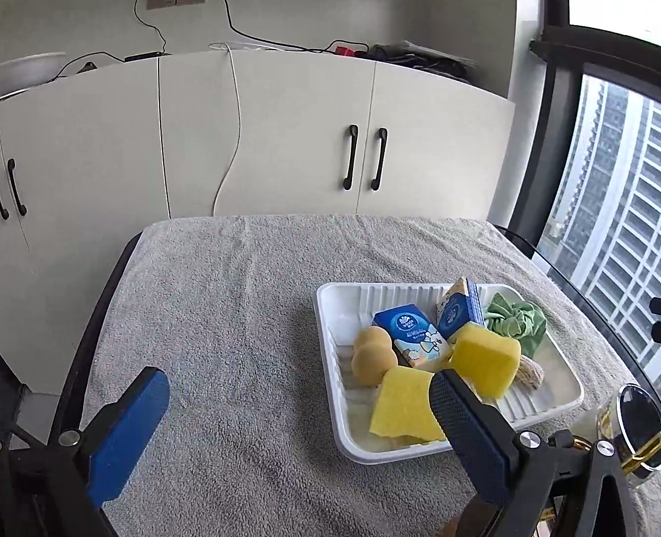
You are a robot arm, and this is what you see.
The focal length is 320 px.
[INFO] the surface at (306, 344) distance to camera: 0.303 m
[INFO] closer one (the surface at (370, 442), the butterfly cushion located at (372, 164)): no butterfly cushion in this image
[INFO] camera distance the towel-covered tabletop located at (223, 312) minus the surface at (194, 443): 0.126 m
